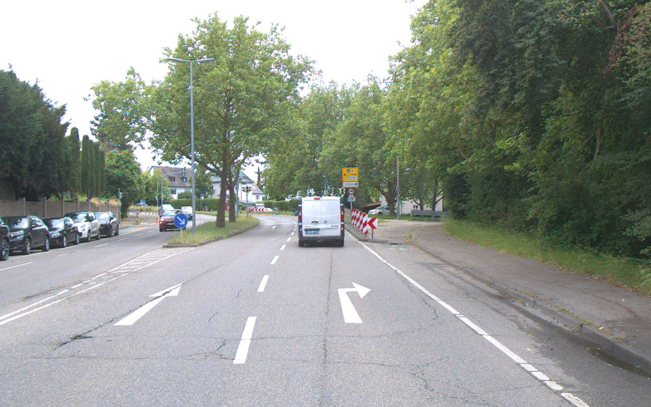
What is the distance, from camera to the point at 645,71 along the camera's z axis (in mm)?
11297

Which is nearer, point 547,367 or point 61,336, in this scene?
point 547,367

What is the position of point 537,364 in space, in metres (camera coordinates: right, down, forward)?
(2.19, 1.58, 6.62)

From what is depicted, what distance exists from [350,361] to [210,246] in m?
20.4

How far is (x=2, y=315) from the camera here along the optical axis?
9.77m

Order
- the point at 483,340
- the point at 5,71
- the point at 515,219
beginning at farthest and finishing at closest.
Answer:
the point at 5,71 → the point at 515,219 → the point at 483,340

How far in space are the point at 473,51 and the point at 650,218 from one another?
14.7 ft

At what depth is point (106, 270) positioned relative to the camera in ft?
56.5

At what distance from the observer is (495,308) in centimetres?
1021

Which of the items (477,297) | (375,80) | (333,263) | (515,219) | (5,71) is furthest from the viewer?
(375,80)

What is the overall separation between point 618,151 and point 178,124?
29.5 meters

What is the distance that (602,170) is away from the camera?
21201 mm

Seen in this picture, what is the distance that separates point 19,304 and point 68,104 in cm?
2981

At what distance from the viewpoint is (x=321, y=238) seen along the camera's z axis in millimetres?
24700

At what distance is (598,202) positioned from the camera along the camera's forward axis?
1826cm

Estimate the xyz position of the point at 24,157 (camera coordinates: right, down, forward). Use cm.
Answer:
(-1590, -232, 3396)

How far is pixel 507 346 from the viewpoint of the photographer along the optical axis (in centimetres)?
755

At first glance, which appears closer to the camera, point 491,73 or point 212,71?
point 491,73

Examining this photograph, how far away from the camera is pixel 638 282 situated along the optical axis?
11408mm

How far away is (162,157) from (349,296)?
116 feet

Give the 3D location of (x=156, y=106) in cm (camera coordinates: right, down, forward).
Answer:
(-987, -543, 3764)

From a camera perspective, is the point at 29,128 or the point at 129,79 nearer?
the point at 29,128

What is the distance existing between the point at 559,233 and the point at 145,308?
1245 cm
